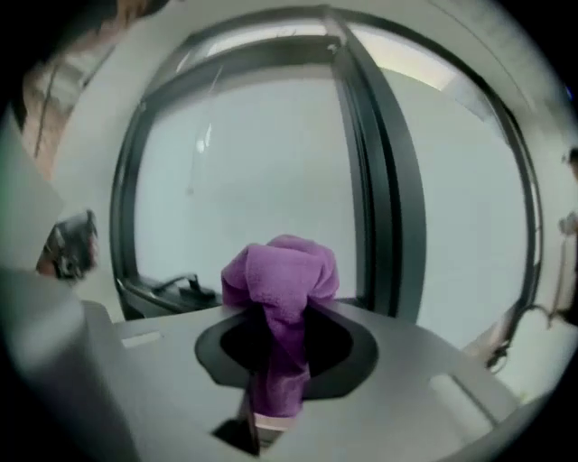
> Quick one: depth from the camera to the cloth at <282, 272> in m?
0.084 m
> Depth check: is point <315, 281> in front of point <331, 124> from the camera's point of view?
yes
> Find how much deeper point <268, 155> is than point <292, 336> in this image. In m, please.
0.252 m
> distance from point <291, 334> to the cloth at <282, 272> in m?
0.047 m
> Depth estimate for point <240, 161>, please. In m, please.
0.341 m
